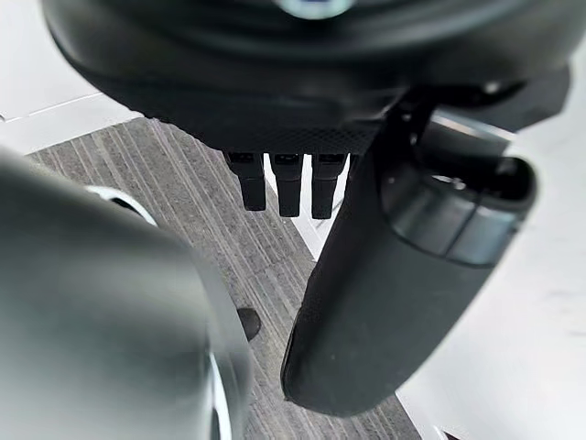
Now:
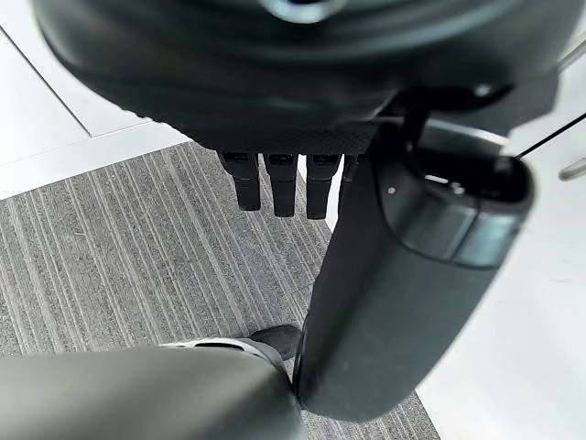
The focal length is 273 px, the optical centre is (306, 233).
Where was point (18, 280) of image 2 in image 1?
out of view
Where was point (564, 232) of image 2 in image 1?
hidden
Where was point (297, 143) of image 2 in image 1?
on the gripper
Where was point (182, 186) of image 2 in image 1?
[117, 171]
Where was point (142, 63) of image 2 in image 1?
on the gripper
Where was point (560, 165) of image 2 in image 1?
hidden
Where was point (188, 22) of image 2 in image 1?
on the gripper
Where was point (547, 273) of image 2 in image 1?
hidden
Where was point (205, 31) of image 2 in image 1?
on the gripper
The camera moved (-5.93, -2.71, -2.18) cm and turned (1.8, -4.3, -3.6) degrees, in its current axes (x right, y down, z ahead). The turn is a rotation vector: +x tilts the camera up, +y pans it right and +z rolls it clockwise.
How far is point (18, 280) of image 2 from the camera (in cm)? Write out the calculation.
Same point in image 1: out of view, so can't triangulate
Estimated depth ~ 51.9 cm
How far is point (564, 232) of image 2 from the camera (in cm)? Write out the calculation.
Same point in image 1: hidden, so can't triangulate
Estimated depth ~ 22.4 cm
